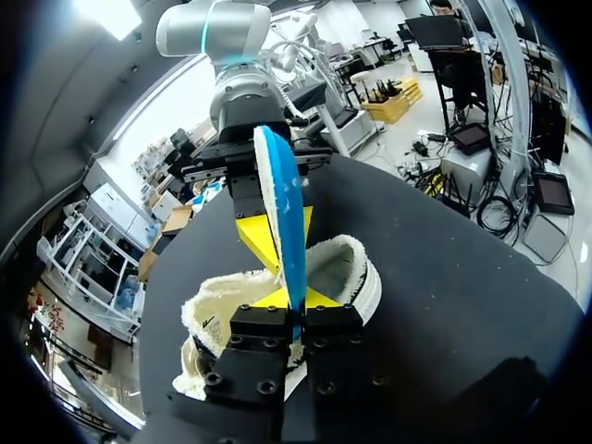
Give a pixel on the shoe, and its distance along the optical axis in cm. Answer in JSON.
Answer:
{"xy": [347, 264], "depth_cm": 16.6}

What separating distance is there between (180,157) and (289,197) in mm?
3442

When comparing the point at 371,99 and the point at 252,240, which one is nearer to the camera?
the point at 252,240

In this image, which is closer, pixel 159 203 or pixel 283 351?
pixel 283 351

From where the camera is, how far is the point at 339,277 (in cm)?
16.5

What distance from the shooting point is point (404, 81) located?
1.761m

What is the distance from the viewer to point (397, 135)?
155.7 centimetres

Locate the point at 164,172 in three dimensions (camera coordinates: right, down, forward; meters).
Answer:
(-3.205, -1.067, 3.809)

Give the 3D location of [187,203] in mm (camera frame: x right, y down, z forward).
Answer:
(-964, -114, 1511)

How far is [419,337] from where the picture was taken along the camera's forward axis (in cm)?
11.3

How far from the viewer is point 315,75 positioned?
1454 millimetres

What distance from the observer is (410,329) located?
12.2 cm

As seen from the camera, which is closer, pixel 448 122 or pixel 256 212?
pixel 256 212

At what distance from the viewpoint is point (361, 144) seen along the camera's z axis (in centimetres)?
165.0

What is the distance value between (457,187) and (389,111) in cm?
133.4

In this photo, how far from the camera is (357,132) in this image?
158.1 centimetres

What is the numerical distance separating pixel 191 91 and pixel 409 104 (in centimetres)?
421.9

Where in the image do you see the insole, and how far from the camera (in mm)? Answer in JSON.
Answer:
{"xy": [283, 204], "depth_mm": 70}

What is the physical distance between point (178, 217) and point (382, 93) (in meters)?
2.329
